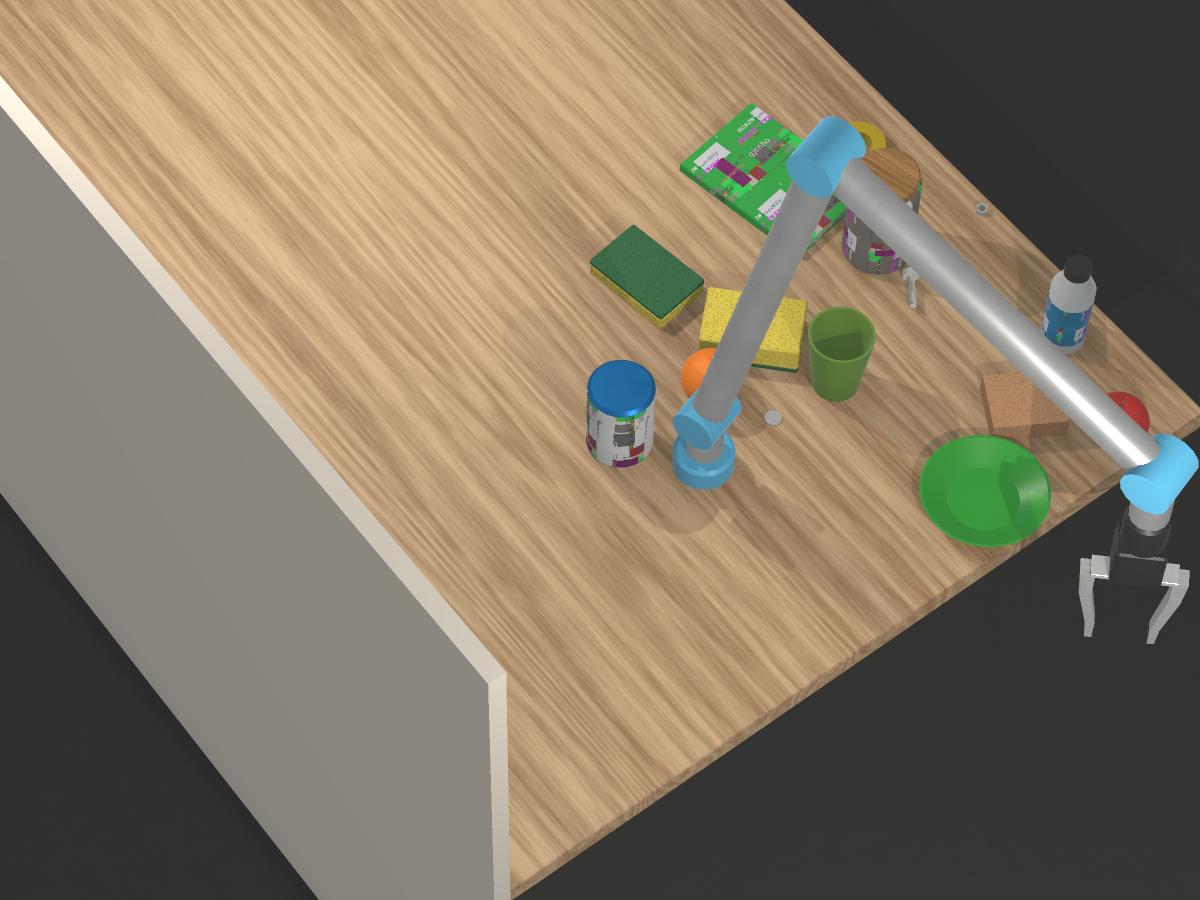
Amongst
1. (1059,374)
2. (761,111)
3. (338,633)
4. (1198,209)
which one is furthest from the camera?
(1198,209)

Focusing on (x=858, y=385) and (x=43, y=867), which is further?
(x=43, y=867)

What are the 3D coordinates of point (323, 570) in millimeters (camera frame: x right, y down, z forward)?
(-267, 116, 3222)

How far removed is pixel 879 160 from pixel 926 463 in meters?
0.35

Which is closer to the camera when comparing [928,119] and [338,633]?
[338,633]

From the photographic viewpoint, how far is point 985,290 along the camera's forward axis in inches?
121.61

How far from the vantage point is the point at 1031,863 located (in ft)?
13.40

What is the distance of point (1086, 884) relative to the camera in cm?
407.0

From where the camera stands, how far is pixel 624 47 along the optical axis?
3.98m

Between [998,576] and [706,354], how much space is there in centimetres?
79.5

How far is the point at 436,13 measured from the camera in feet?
13.12

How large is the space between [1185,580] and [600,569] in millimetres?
657

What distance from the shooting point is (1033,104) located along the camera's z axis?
15.478 feet

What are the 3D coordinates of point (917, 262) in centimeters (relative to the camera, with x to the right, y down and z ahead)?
(29.4, -17.4, 308.7)

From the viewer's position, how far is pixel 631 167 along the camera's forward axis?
12.729 ft

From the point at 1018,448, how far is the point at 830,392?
0.22m

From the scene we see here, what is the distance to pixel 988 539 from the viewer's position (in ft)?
11.81
